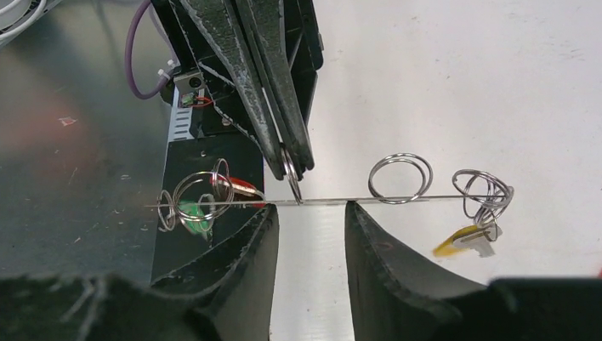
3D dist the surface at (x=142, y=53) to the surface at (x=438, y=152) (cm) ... 47.6
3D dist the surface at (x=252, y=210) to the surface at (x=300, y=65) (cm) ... 27.5
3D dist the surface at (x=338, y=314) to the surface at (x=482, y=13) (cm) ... 51.8
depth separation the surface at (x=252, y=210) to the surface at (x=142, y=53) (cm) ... 15.3
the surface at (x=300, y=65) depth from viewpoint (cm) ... 18.9
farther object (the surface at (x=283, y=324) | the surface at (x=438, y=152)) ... surface at (x=438, y=152)
